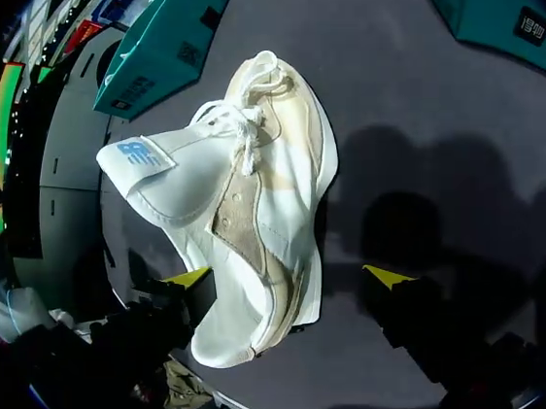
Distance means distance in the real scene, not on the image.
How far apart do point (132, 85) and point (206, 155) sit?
0.382m

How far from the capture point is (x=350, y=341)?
0.172m

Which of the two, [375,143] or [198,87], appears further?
[198,87]

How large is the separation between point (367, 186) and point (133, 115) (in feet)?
1.962

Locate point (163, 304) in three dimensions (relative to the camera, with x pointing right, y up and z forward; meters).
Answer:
(-0.041, -0.037, 0.062)

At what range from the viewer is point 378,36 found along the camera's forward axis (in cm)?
15.4

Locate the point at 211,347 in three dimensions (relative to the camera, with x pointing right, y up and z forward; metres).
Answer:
(-0.046, -0.102, 0.117)

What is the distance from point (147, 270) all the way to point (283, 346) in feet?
1.133

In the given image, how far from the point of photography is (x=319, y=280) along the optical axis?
0.186 meters

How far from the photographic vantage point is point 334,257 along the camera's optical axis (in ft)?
0.609

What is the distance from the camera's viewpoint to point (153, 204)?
3.14 inches

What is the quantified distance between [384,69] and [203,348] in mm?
297

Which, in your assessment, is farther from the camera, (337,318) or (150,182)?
(337,318)

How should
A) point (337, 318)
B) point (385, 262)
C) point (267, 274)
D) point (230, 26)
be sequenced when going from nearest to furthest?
point (267, 274), point (385, 262), point (337, 318), point (230, 26)

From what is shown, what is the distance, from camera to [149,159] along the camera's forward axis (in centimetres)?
8.4

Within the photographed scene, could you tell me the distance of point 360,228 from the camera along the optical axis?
0.570 feet

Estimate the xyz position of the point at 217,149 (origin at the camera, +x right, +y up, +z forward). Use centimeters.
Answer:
(-3.1, 3.1, 10.9)

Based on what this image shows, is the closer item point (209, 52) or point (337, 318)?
point (337, 318)

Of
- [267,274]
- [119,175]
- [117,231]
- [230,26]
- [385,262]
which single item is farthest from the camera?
[117,231]

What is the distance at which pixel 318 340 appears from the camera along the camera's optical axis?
0.624 feet

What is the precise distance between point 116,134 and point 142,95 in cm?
37.9

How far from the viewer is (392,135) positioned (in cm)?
15.7

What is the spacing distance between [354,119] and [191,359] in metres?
0.508
